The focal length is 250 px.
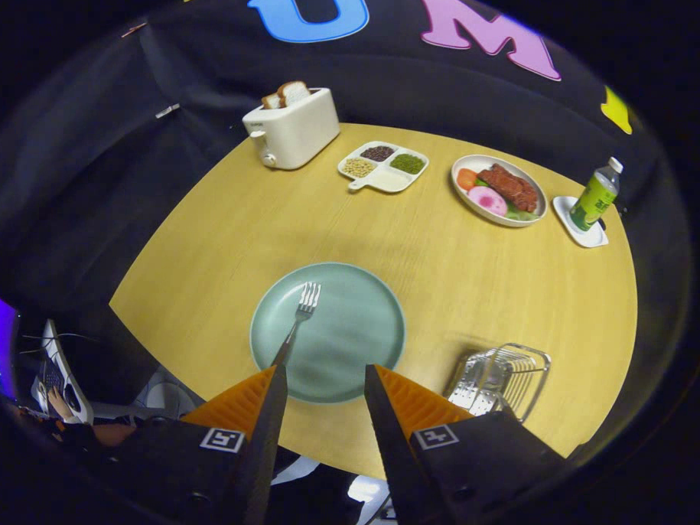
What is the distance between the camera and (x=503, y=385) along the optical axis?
0.779ft

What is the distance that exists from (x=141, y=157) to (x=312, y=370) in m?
0.963

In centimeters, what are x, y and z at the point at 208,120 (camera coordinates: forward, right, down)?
(71.9, -53.6, -65.8)

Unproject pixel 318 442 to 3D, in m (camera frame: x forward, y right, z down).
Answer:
(0.238, -0.033, 0.262)

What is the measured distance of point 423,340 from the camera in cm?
30.2

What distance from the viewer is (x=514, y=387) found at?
23.2cm

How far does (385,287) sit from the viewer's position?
31.6 centimetres

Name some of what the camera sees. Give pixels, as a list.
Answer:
- small white coaster [589,238]

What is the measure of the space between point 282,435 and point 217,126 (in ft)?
3.685

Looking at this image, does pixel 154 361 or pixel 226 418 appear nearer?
pixel 226 418

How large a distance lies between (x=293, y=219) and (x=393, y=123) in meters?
0.458

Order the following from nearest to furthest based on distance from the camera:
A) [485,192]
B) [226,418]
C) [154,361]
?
[226,418], [485,192], [154,361]

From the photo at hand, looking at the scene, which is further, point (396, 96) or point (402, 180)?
point (396, 96)

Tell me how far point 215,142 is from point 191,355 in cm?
96.1

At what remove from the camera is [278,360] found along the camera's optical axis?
0.904ft

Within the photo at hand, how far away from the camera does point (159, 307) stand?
36.2cm

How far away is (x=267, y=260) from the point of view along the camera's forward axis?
395 millimetres

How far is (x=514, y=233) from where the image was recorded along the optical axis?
1.183 ft
